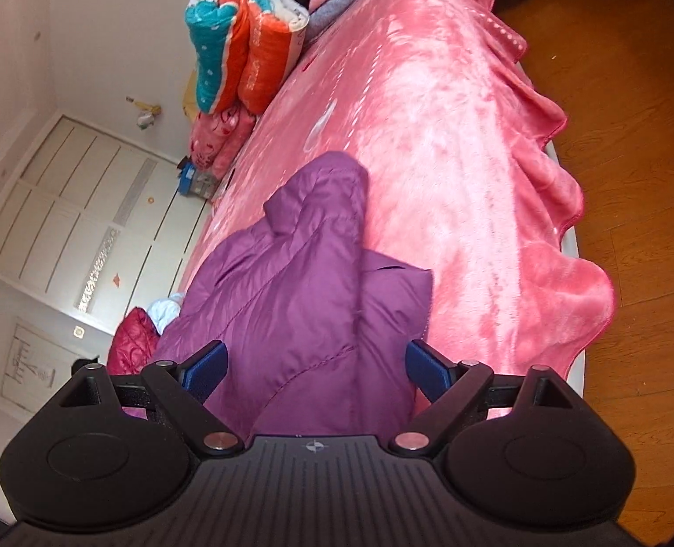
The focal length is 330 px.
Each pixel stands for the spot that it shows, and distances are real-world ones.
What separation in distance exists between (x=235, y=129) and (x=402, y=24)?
1284 mm

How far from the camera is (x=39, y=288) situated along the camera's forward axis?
181.3 centimetres

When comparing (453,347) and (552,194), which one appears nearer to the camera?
(453,347)

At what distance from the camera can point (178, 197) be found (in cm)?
260.1

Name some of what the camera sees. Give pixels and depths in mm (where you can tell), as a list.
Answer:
- pink blanket [446, 143]: 234 mm
- wooden floor [622, 121]
- purple jacket [292, 296]
- white wardrobe [72, 208]: 2064 mm

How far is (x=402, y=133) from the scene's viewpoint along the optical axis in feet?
0.790

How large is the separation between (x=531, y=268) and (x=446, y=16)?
15.61 inches

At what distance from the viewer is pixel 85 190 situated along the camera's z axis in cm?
215.2

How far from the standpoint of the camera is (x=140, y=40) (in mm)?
1428

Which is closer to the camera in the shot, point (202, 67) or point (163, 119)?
point (202, 67)

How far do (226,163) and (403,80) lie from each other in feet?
5.524

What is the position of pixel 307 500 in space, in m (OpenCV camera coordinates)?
(-0.004, 0.038, 0.045)

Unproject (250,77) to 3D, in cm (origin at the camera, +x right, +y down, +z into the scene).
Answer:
(-33.9, -79.4, 113.7)

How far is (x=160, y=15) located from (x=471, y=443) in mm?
2212

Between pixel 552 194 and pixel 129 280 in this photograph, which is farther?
pixel 129 280

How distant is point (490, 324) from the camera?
0.186m

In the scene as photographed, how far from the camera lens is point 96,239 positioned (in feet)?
7.102

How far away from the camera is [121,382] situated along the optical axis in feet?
0.257
